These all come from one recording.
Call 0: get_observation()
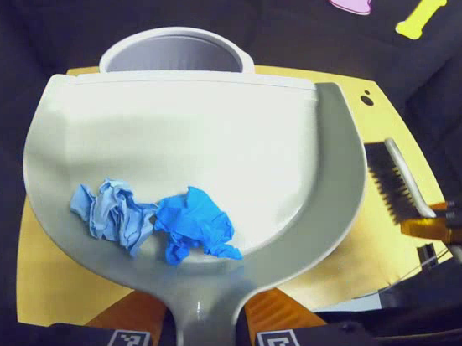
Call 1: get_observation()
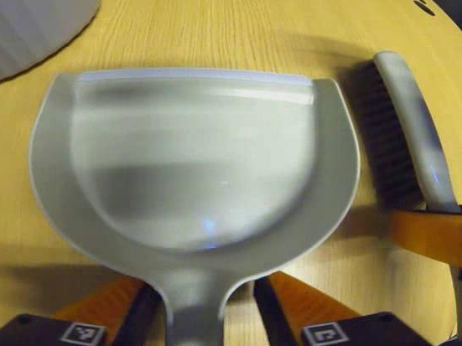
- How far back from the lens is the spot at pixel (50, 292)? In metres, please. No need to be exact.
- The spot at pixel (50, 292) appears at a camera distance of 0.11 m.
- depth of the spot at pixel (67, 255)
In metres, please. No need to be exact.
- From the lens, the spot at pixel (67, 255) is about 0.12 m away.
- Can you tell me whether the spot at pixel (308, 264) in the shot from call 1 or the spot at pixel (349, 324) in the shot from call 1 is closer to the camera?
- The nearer to the camera, of the spot at pixel (308, 264) in the shot from call 1 and the spot at pixel (349, 324) in the shot from call 1, is the spot at pixel (349, 324) in the shot from call 1.
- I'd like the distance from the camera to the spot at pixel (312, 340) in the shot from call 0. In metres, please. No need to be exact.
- Measured from the camera, the spot at pixel (312, 340) in the shot from call 0 is 0.07 m away.
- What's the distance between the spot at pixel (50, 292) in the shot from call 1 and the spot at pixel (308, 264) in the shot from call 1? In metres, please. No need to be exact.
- The distance from the spot at pixel (50, 292) in the shot from call 1 to the spot at pixel (308, 264) in the shot from call 1 is 0.15 m.
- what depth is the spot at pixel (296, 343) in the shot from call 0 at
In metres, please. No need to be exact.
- The estimated depth of the spot at pixel (296, 343) in the shot from call 0 from the camera is 0.07 m.
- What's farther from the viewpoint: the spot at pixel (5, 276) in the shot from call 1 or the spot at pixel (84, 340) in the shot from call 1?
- Between the spot at pixel (84, 340) in the shot from call 1 and the spot at pixel (5, 276) in the shot from call 1, the one that lies farther from the camera is the spot at pixel (5, 276) in the shot from call 1.
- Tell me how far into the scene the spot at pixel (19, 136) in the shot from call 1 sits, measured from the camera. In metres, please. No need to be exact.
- The spot at pixel (19, 136) in the shot from call 1 is at a depth of 0.13 m.
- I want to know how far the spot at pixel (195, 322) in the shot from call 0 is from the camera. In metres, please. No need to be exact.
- The distance from the camera to the spot at pixel (195, 322) in the shot from call 0 comes out to 0.09 m.
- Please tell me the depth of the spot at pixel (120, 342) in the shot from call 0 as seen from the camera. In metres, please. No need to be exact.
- The camera is separated from the spot at pixel (120, 342) in the shot from call 0 by 0.06 m.
